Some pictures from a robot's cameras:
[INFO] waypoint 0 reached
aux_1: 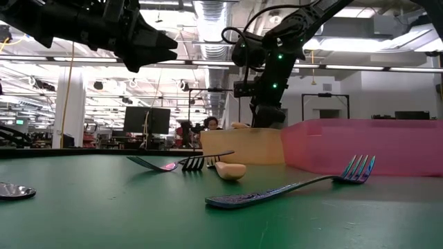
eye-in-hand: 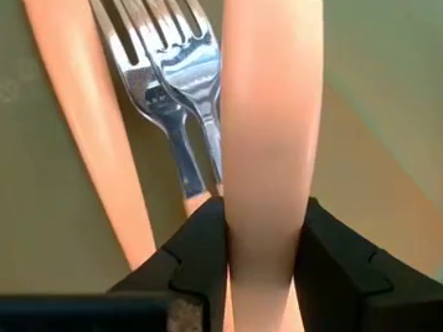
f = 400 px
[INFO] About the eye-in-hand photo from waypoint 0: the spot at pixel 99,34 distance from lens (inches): 5.1
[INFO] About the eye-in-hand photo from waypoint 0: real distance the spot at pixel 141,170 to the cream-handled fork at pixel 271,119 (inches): 3.3
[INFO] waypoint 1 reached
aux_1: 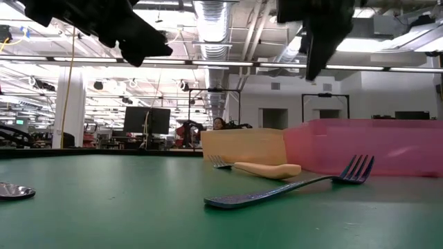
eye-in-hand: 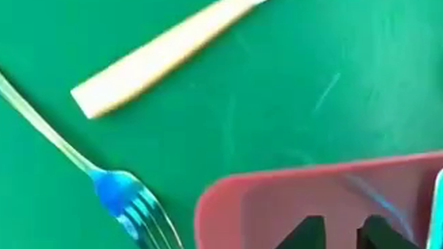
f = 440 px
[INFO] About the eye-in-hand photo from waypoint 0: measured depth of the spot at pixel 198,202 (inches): 6.0
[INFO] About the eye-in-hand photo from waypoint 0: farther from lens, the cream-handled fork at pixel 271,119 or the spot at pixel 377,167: spot at pixel 377,167
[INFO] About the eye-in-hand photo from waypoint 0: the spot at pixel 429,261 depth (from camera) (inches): 8.5
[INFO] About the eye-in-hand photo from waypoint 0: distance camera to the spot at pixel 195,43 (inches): 5.4
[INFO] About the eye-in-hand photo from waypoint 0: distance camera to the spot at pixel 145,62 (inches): 5.2
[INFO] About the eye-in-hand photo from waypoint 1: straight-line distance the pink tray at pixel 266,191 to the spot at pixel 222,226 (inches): 1.2
